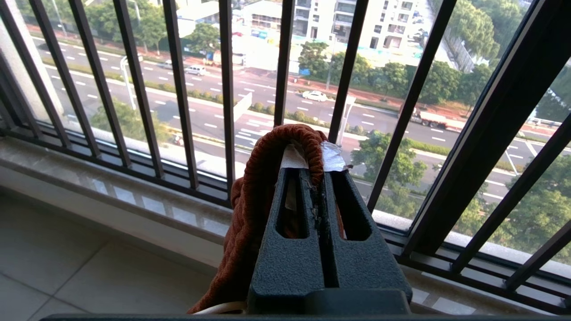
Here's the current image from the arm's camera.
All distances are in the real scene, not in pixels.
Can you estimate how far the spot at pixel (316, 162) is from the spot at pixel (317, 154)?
0.2 inches.
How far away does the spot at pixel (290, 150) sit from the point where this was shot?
5.0 inches.
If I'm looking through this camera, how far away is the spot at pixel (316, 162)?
4.5 inches.
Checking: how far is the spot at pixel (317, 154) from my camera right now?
4.6 inches.
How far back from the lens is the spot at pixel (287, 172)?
4.5 inches.
